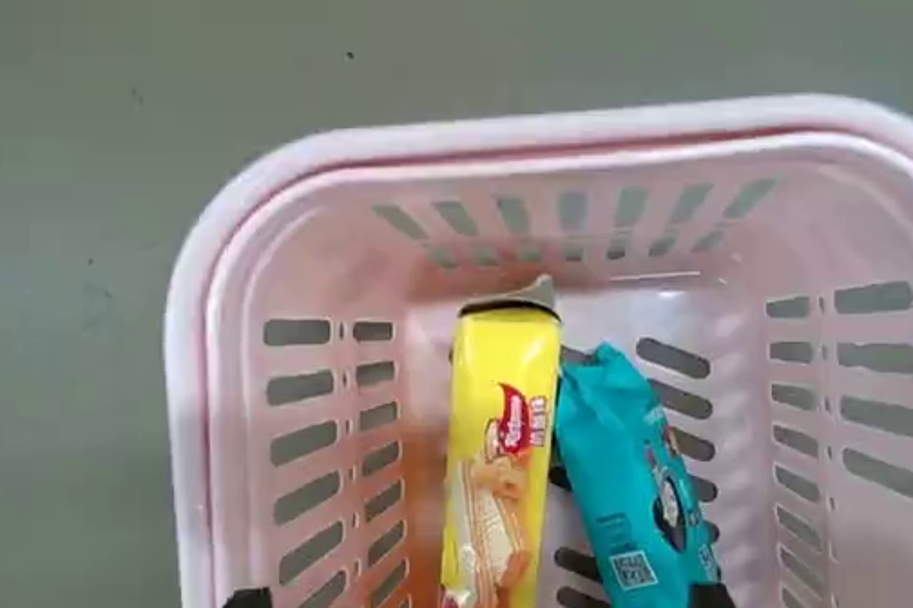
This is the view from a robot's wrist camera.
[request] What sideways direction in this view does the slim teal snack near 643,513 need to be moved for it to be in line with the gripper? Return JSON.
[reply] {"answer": "left"}
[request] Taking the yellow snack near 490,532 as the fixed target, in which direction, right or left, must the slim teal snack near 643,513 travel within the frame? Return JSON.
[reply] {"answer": "left"}
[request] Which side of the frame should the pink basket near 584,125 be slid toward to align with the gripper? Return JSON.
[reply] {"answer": "left"}
